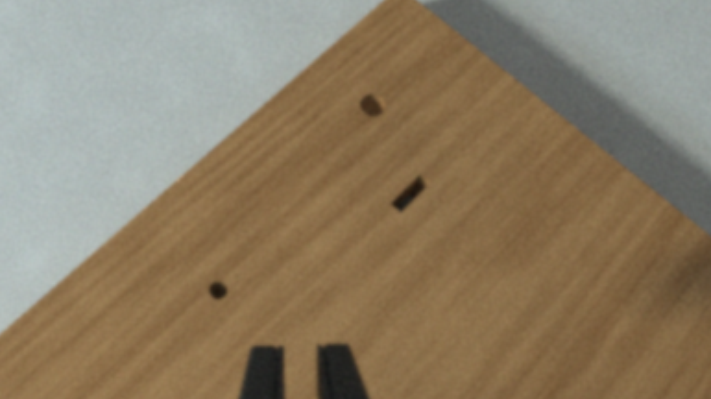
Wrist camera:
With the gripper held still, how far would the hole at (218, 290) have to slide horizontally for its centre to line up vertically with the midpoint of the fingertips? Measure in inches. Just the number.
1.5
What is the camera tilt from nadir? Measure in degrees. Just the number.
23
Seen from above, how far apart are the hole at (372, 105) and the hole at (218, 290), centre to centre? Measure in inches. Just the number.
2.9
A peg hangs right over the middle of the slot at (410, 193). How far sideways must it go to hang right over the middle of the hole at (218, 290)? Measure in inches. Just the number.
2.5
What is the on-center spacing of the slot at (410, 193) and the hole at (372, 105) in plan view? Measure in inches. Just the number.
1.2
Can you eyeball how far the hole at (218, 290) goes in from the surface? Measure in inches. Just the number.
0.3
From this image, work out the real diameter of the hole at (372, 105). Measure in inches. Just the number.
0.3
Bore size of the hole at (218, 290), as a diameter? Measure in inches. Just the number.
0.2
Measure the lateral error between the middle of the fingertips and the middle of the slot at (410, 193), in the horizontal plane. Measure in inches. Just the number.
2.8
